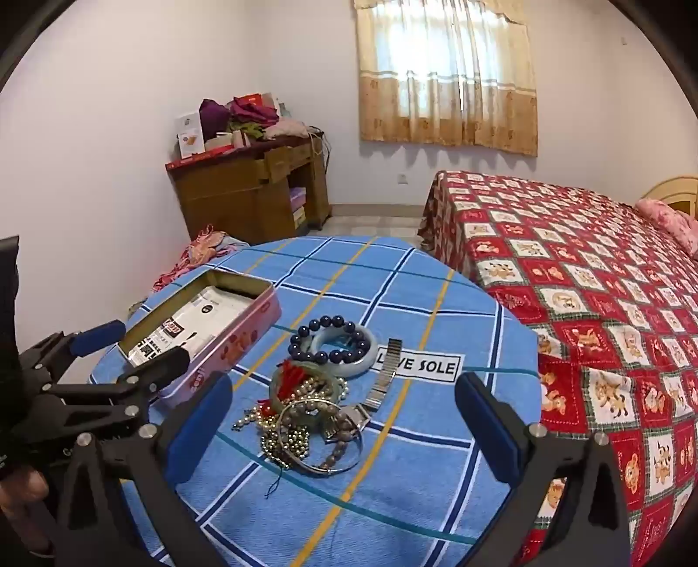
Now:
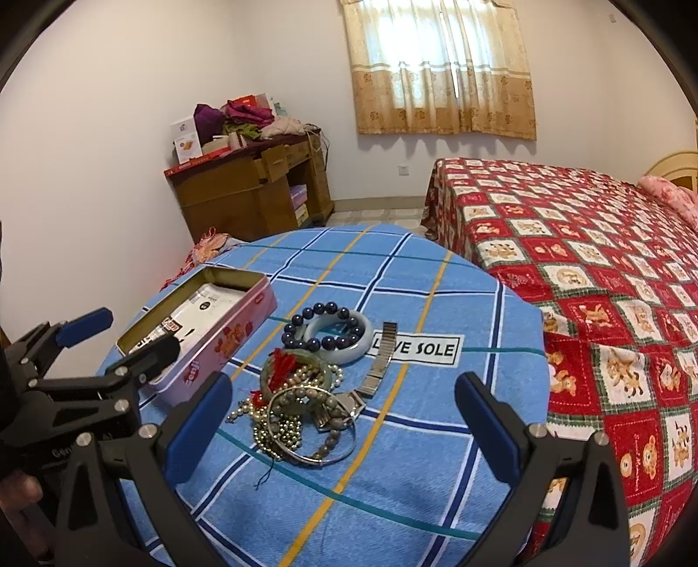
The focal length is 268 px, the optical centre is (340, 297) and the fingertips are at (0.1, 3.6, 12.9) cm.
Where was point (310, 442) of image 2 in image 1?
[317, 452]
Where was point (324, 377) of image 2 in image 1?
[331, 390]
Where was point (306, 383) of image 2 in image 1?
[313, 394]
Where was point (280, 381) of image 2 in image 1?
[288, 392]
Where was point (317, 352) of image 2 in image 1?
[324, 365]
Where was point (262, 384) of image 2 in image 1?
[271, 395]
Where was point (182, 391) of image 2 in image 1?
[185, 394]
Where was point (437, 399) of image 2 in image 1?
[438, 414]
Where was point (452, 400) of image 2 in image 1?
[452, 412]
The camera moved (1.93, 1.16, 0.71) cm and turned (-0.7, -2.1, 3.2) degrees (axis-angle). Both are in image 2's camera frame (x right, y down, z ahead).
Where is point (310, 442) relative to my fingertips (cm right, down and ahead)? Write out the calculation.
Match in image 1: (317, 452)
Lens distortion: too large to triangulate
Estimated depth ≈ 19.0 cm
Right of the camera ≈ -2.4 cm
Down from the camera ≈ 11.5 cm
From the fingertips = (right, down, depth) − fingertips = (-2.4, 11.5, 19.0) − (0.1, 3.6, 12.9) = (-2.5, 7.9, 6.1) cm
Would the fingertips close on that exact spot? no
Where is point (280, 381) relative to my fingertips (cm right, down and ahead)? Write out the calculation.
Match in image 1: (288, 392)
Lens distortion: small
With the camera's turn undone = (288, 392) rotated by (0.7, 2.1, -3.2) degrees = (304, 390)
Disparity in x = 304 − 280 = 24 px
Pixels from centre = 304 − 340 = -36 px
Depth = (focal length × move right − pixels from centre × move ahead) ÷ disparity = (268 × 1.93 − (-36) × 0.71) ÷ 24 = (517.24 − (-25.56)) ÷ 24 = 542.8 ÷ 24 = 22.6 cm
Right of the camera ≈ -5.4 cm
Down from the camera ≈ 7.5 cm
From the fingertips = (right, down, depth) − fingertips = (-5.4, 7.5, 22.6) − (0.1, 3.6, 12.9) = (-5.5, 3.9, 9.7) cm
Would the fingertips close on that exact spot? no
